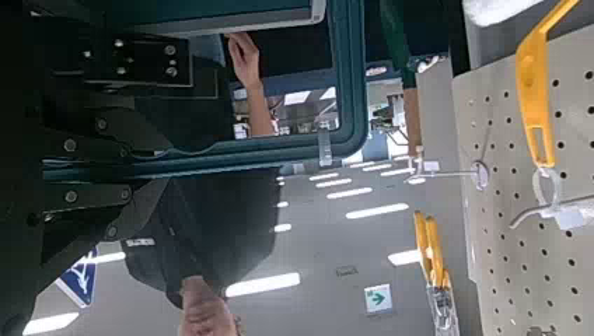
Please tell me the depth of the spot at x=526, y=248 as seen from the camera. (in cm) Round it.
Somewhere near 34cm.

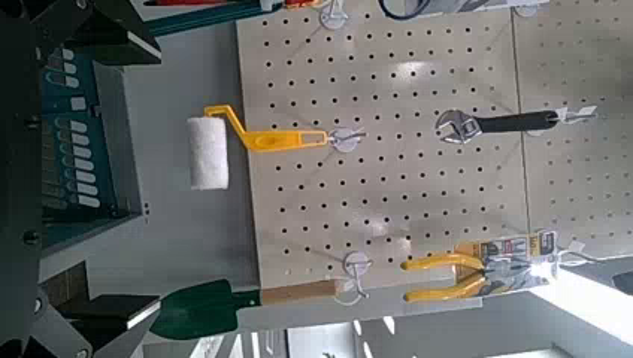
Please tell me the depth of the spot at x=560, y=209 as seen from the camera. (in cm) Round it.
Somewhere near 47cm.

